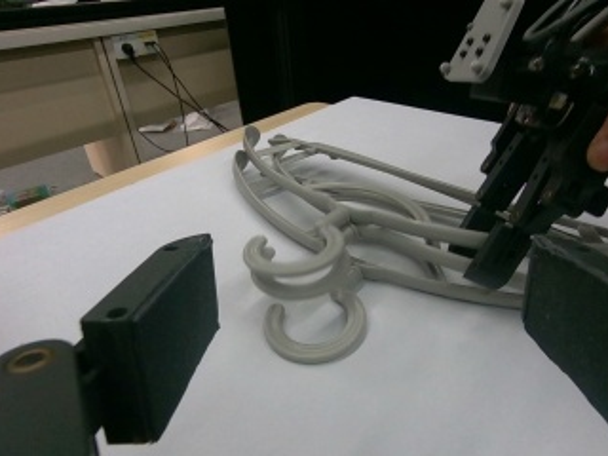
Question: Can you tell if the spot at pixel (75,97) is more than 60 centimeters away from the camera? Yes or no?
Answer: yes

Question: Can you estimate how far the spot at pixel (217,434) is from the spot at pixel (75,97)?
Answer: 157.5 centimeters

Question: What is the distance between the camera and the spot at pixel (206,54)?
Answer: 167.4 centimeters

Question: Tell me the distance between the camera and the spot at pixel (493,411).
Answer: 20.4 centimeters

Question: Which one is more distant from the lens: the spot at pixel (217,434) or the spot at pixel (221,312)?
Answer: the spot at pixel (221,312)

Question: What's the distance from my viewpoint to the spot at pixel (580,200)?
Answer: 19.2 centimeters

Question: Give me the depth of the spot at pixel (225,107).
Answer: 204.0 centimeters

